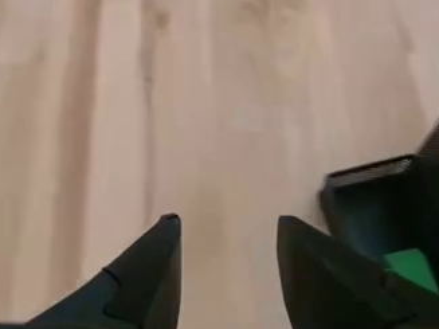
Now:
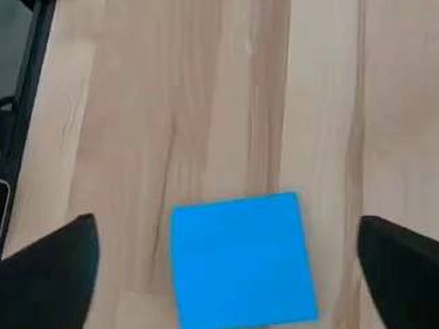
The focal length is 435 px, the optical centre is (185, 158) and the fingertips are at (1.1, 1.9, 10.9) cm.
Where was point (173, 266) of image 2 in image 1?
out of view
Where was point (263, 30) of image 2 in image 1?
[67, 173]
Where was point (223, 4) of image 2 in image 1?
[32, 150]
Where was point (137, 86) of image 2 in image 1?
out of view
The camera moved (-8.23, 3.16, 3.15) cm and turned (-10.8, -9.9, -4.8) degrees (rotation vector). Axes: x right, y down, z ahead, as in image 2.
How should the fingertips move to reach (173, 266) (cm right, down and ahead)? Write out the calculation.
In image 1: out of view, so can't triangulate
Depth by eye ≈ 25.9 cm
Right of the camera = (x − centre x) × depth / focal length = (173 − 185) × 25.9 / 435 = -0.7 cm
Down from the camera = (y − centre y) × depth / focal length = (266 − 158) × 25.9 / 435 = 6.4 cm
Offset = (right, down, depth) − fingertips = (-0.7, 6.4, 25.9) − (1.1, 1.9, 10.9) = (-1.8, 4.5, 15.0) cm
Between the fingers? no
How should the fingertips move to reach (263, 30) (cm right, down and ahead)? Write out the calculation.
In image 1: (67, 173)
Lens distortion: small
Without the rotation = (67, 173) rotated by (10.8, 9.9, 4.8) degrees = (147, 84)
Disparity in x = 147 − 263 = -116 px
Pixels from centre = 147 − 185 = -38 px
Depth = (focal length × move right − pixels from centre × move ahead) / disparity = (435 × (-8.23) − (-38) × 3.15) / (-116) = (-3580.05 − (-119.7)) / (-116) = -3460.35 / (-116) = 29.8 cm
Right of the camera = (x − centre x) × depth / focal length = (263 − 185) × 29.8 / 435 = 5.3 cm
Down from the camera = (y − centre y) × depth / focal length = (30 − 158) × 29.8 / 435 = -8.8 cm
Offset = (right, down, depth) − fingertips = (5.3, -8.8, 29.8) − (1.1, 1.9, 10.9) = (4.2, -10.7, 18.9) cm
Between the fingers? no
